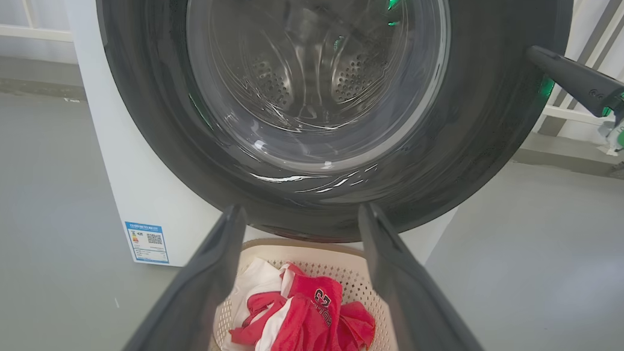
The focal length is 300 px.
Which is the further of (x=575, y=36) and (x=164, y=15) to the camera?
(x=575, y=36)

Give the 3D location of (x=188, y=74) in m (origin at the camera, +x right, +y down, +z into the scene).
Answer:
(-0.152, -0.125, 0.355)

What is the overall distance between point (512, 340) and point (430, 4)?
1.998 feet

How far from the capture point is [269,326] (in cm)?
38.1

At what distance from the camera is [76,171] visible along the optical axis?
2.526 feet

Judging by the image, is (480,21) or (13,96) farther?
(13,96)

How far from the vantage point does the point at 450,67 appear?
1.082 feet

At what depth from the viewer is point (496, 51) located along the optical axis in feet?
0.99

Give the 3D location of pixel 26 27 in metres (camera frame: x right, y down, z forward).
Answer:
(-1.037, -0.536, 0.970)

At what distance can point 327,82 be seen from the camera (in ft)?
1.31

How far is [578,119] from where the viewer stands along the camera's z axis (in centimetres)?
120.7

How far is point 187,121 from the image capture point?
367mm

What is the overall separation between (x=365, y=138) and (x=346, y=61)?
0.11 meters

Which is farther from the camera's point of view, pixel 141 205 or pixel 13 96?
pixel 13 96

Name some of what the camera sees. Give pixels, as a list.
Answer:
- glossy door (494,93)

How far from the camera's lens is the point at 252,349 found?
40.2cm

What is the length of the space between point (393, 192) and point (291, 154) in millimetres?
152

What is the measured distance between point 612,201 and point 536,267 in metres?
0.66
